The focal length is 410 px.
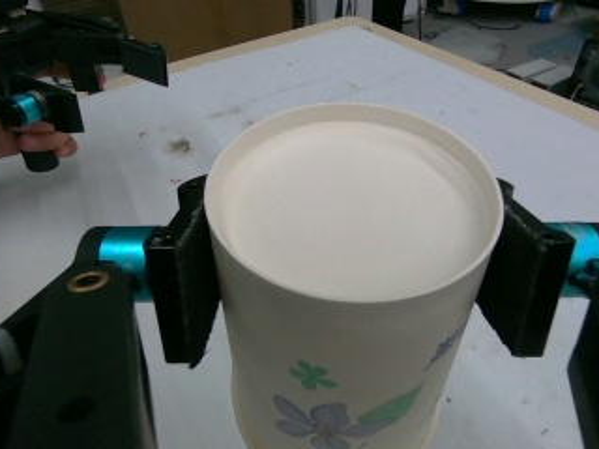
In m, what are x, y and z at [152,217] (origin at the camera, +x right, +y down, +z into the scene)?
(-0.115, -0.005, 0.321)

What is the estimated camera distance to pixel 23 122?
21.5cm

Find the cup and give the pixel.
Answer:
(352, 214)

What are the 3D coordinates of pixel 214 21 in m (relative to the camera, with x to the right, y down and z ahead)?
(-0.359, -0.858, 1.718)

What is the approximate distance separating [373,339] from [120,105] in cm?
47.0

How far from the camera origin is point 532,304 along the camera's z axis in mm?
77

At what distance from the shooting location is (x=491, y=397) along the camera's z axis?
0.20 m

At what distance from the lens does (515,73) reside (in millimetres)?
1573

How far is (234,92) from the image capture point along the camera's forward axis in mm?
470

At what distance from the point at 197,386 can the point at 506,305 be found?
18.1 centimetres

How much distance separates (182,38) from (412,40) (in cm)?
140.3

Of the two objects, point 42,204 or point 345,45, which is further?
point 345,45

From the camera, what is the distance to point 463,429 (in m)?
0.20

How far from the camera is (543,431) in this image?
192mm

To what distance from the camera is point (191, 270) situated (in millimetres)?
82

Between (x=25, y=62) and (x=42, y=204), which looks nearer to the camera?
(x=25, y=62)

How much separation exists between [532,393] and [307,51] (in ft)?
1.59

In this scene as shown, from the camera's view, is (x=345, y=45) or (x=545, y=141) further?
(x=345, y=45)
